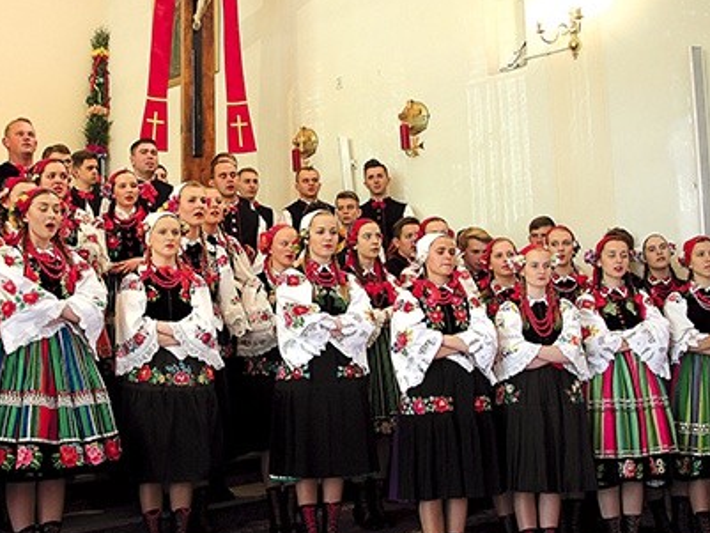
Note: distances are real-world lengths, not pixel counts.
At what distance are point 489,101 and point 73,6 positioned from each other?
4106 millimetres

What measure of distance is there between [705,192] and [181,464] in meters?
3.26

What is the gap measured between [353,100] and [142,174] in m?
2.64

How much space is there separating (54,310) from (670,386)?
112 inches

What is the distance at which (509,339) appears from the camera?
3.99 metres

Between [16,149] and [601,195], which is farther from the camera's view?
[601,195]

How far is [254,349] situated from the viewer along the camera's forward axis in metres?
4.36

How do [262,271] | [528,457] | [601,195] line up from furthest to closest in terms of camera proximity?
[601,195], [262,271], [528,457]

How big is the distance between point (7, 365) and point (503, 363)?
1980 millimetres

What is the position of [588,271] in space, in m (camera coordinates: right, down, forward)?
(1.38, 0.03, 5.75)

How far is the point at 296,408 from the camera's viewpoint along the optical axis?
385 centimetres

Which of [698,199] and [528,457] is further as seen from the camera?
[698,199]

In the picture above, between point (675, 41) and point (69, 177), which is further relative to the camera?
point (675, 41)

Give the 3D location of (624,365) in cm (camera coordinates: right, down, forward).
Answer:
(118, 44, 428)

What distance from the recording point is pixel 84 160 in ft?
15.4

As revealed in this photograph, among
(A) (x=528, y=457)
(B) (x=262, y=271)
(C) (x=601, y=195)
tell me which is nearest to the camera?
(A) (x=528, y=457)

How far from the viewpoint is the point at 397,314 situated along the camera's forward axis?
12.7 feet

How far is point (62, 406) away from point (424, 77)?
406 cm

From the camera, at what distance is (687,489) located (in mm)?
4611

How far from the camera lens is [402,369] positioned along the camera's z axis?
383 cm

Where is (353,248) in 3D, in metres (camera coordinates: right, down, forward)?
(-0.01, -0.09, 4.62)

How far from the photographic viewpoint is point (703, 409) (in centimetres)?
441

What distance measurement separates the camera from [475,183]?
246 inches
